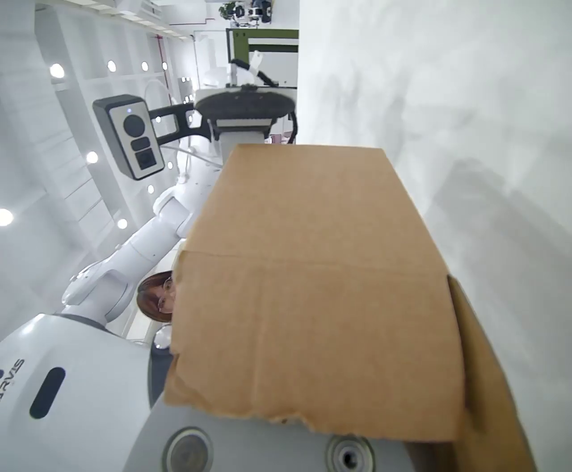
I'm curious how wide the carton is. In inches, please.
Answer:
3.2 in
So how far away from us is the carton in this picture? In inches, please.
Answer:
2.2 in
